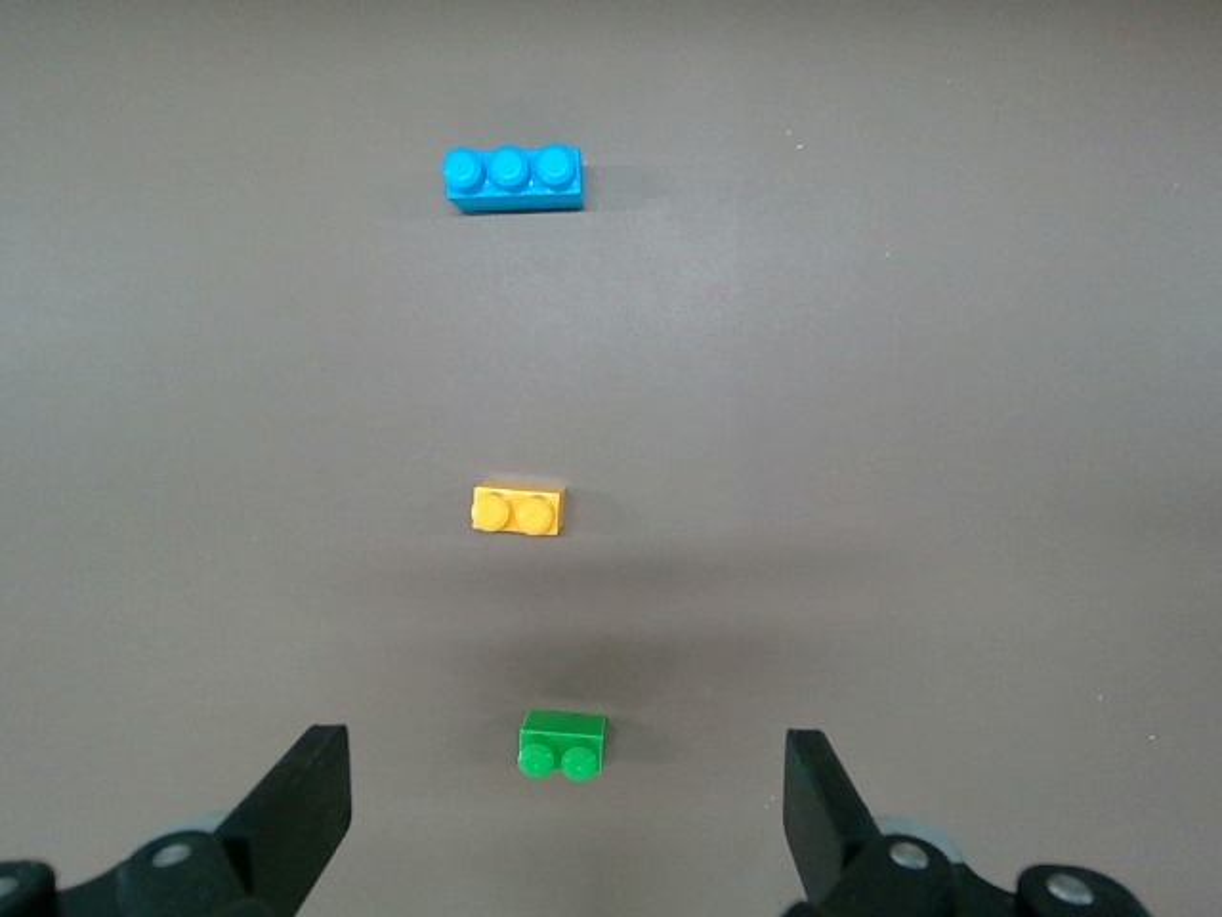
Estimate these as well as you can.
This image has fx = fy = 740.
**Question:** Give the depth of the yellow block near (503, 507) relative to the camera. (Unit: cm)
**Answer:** 52.7 centimeters

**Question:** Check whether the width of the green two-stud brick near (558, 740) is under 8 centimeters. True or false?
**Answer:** true

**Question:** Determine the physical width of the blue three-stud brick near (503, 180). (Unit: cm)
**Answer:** 4.5 centimeters

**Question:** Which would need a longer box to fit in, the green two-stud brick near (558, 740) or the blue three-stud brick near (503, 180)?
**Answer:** the blue three-stud brick

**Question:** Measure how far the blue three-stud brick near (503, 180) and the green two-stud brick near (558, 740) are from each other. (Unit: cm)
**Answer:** 40.7 centimeters

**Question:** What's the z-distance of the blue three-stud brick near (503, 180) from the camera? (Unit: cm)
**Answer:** 51.0 centimeters

